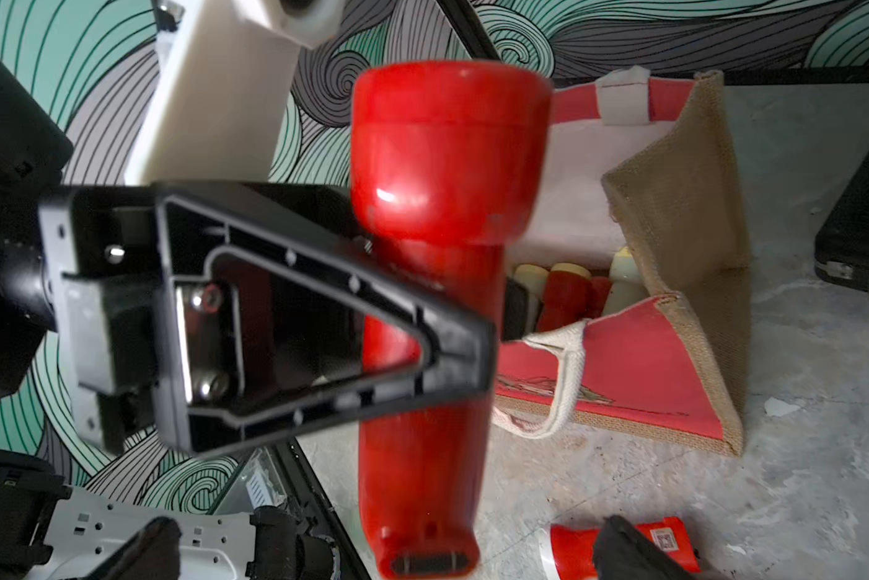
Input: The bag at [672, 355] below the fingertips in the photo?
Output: no
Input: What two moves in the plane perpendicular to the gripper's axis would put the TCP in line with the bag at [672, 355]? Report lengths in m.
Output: right: 0.19 meters and down: 0.06 meters
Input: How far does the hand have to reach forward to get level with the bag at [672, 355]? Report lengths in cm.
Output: about 16 centimeters
